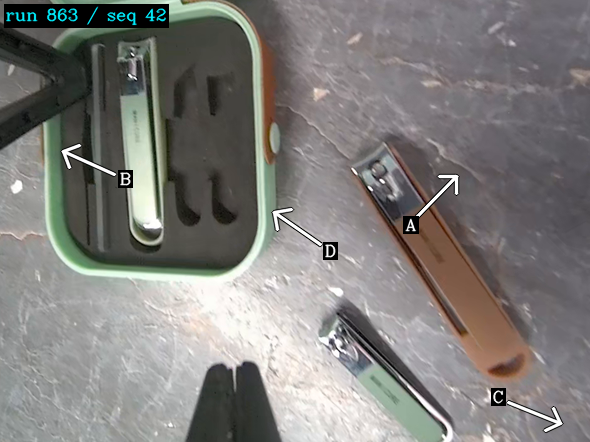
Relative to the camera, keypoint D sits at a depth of 0.179 m.
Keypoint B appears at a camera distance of 0.187 m.
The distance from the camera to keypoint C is 0.173 m.
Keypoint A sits 0.169 m from the camera.
